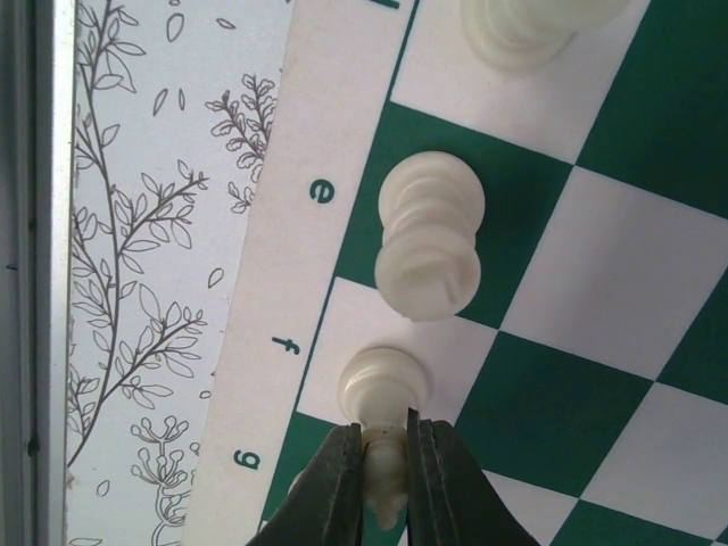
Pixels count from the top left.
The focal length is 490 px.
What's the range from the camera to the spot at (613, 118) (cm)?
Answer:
8.6 centimeters
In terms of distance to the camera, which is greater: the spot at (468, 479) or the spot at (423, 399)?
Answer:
the spot at (423, 399)
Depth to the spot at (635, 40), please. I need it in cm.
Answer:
8.1 centimeters
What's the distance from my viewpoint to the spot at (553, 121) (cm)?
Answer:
8.8 centimeters
